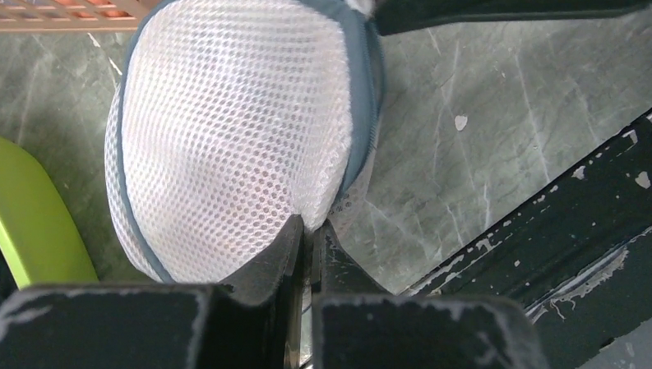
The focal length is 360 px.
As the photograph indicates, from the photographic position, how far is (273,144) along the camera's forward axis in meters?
0.153

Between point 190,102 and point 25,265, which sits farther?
point 25,265

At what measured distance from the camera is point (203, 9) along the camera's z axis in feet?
0.529

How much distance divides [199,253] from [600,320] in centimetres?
27.4

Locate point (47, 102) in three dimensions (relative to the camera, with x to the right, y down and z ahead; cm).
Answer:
(-21.8, -6.4, 27.5)

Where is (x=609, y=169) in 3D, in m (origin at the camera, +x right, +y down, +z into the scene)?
(0.197, -0.010, 0.243)

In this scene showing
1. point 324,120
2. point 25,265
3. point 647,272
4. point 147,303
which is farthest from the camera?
point 647,272

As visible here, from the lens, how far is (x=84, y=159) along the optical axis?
27.6 centimetres

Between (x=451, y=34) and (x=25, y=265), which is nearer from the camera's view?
(x=25, y=265)

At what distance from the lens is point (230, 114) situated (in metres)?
0.159

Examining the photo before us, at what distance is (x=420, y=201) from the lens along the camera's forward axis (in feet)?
0.842

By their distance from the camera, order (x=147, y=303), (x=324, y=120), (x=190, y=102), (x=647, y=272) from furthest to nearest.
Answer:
(x=647, y=272) > (x=190, y=102) > (x=324, y=120) > (x=147, y=303)

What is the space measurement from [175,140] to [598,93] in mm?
273

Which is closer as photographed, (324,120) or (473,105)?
(324,120)

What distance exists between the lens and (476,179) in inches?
9.93

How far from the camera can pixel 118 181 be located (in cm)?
19.0

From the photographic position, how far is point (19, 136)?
11.00 inches

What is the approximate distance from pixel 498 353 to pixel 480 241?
24.5cm

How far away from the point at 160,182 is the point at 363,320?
16.9 centimetres

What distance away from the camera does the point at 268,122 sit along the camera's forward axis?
154 millimetres

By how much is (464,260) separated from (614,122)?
14.0 centimetres

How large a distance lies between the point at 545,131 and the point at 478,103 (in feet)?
0.167

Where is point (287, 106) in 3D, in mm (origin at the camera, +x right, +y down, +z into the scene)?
(-16, -33, 150)
